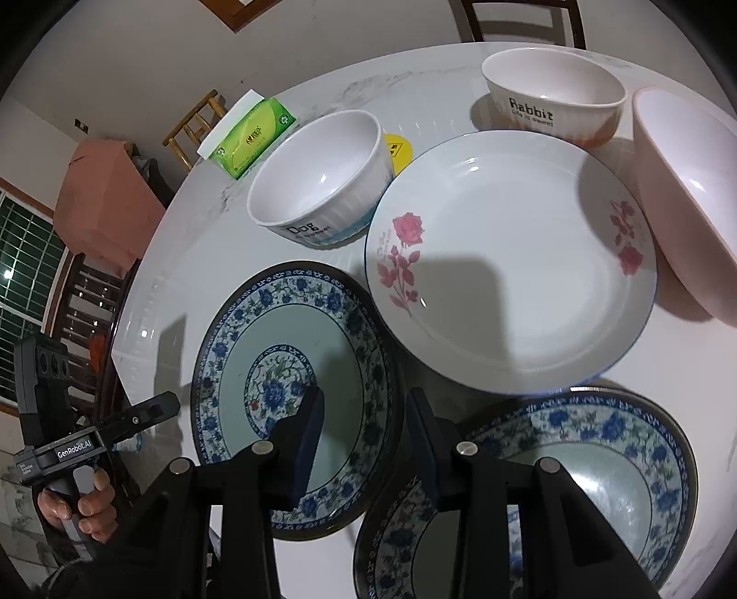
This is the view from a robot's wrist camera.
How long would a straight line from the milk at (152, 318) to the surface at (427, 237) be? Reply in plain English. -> This photo doesn't show any milk.
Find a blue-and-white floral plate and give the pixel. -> (295, 349)
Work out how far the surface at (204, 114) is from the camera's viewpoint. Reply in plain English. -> The camera is separated from the surface at (204, 114) by 100.7 cm.
